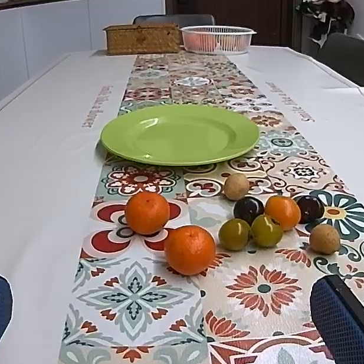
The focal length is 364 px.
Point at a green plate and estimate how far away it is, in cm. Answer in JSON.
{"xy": [180, 133], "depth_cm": 53.4}
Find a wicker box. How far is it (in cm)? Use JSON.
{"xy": [142, 39], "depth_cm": 118.8}
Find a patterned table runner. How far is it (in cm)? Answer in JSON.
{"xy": [154, 363], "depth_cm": 21.0}
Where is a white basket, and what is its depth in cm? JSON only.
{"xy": [219, 39], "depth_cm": 115.1}
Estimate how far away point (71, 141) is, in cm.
53.8
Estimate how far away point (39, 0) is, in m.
1.960
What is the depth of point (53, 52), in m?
2.103
